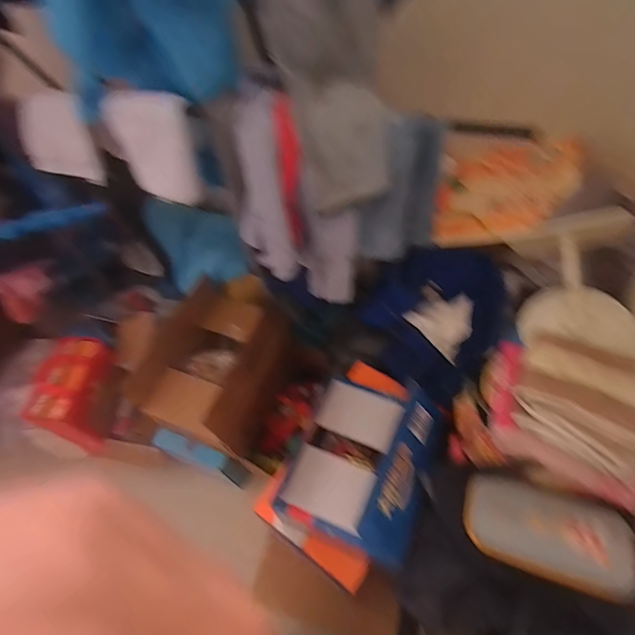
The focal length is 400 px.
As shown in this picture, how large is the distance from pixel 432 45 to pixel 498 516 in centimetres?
80.4

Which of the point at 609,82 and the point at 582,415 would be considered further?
the point at 609,82

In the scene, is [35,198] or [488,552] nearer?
[488,552]

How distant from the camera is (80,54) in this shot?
2.504 feet

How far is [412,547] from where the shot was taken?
2.259 ft

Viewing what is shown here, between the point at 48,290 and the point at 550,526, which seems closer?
the point at 550,526

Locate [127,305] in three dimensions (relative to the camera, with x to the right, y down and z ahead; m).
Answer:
(-0.731, -0.047, 1.545)

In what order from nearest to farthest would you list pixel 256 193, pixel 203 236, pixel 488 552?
pixel 488 552
pixel 256 193
pixel 203 236

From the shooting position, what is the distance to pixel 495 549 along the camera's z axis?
597 mm

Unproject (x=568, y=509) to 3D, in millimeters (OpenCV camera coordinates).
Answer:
(372, 284, 593)

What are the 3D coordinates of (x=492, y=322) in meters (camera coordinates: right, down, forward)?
(0.418, 0.011, 0.957)

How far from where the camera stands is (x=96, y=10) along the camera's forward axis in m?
0.661

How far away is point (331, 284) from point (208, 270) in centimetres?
64.4

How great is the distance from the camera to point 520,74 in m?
0.803

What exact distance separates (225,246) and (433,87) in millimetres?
803

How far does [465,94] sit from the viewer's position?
2.668 ft

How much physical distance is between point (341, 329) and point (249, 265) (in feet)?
1.701

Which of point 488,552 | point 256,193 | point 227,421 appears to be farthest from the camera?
point 227,421

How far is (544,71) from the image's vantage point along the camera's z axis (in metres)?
0.800

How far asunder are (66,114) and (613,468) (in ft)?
3.890

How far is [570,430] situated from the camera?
54.5 cm

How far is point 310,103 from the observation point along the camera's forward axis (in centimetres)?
67.8

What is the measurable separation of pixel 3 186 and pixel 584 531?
1569mm
